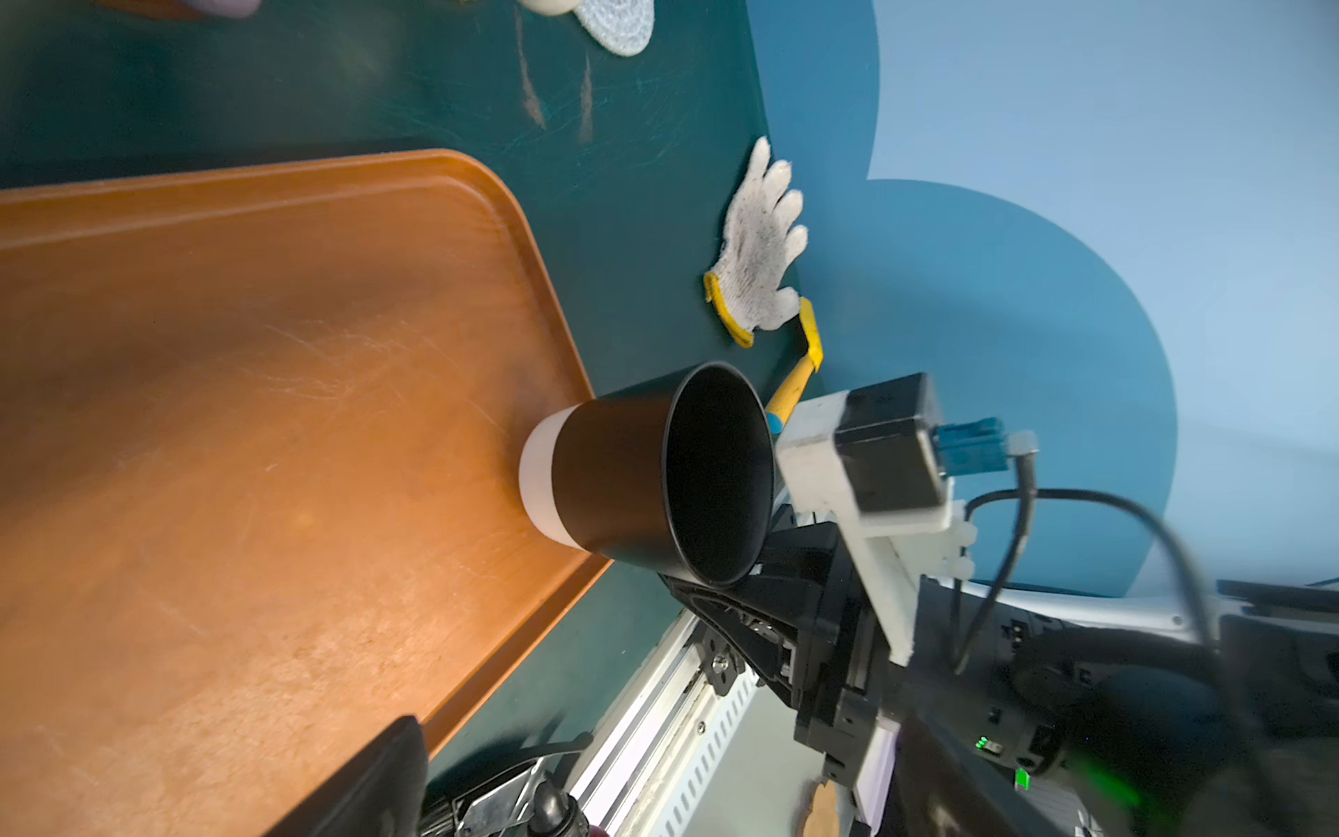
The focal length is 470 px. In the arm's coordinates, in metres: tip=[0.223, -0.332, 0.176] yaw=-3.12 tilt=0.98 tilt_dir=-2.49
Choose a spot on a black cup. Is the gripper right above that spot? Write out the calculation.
Black cup: at (624, 478)
Spot straight below the gripper: (358, 603)
Error right in the image ≈ 0.061 m
Error up in the image ≈ 0.048 m
Image right, in the arm's axes = (cos(yaw), sin(yaw)) = (cos(-3.12), sin(-3.12)) = (-1.000, -0.022)
Image up, in the arm's axes = (-sin(yaw), cos(yaw)) = (0.022, -1.000)
Move = error right · image right + error up · image up = 0.061 · (-1.000, -0.022) + 0.048 · (0.022, -1.000) = (-0.060, -0.049) m
Goal = tip + move = (0.223, -0.332) + (-0.060, -0.049) = (0.163, -0.381) m
Distance to move = √((-0.060)² + (-0.049)²) = 0.077 m
Lined up (within 0.02 m)? 0.077 ≥ 0.02, so no
